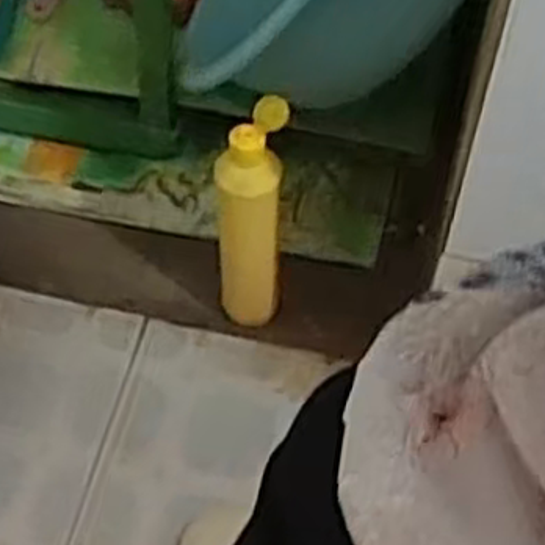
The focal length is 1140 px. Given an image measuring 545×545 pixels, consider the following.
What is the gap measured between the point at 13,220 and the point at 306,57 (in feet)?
1.048

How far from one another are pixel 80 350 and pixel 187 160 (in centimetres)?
22.4

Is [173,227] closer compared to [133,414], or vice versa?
[133,414]

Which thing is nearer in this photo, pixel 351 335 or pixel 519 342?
pixel 519 342

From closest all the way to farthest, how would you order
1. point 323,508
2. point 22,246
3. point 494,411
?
point 494,411, point 323,508, point 22,246

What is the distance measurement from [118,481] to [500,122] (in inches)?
17.93

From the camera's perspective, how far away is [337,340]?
103.2 cm

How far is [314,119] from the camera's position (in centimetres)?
102.9

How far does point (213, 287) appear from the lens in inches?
41.46

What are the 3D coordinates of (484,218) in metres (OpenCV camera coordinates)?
(0.133, -0.034, 0.725)

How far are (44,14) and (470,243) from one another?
626 millimetres

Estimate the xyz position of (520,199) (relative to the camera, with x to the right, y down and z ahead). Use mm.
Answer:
(153, -45, 715)

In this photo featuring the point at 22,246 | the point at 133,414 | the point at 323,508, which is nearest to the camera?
the point at 323,508

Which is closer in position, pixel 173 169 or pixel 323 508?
pixel 323 508

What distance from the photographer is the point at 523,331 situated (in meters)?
0.407

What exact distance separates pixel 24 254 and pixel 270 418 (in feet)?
0.952

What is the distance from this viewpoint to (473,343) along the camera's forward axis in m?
0.414

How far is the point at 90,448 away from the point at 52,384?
0.072 metres

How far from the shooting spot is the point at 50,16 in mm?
1173

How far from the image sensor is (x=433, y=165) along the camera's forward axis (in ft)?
3.602

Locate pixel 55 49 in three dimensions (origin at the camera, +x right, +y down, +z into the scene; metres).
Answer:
(-0.217, -0.223, 1.127)

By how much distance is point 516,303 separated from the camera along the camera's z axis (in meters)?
0.416

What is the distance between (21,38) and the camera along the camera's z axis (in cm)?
115.5
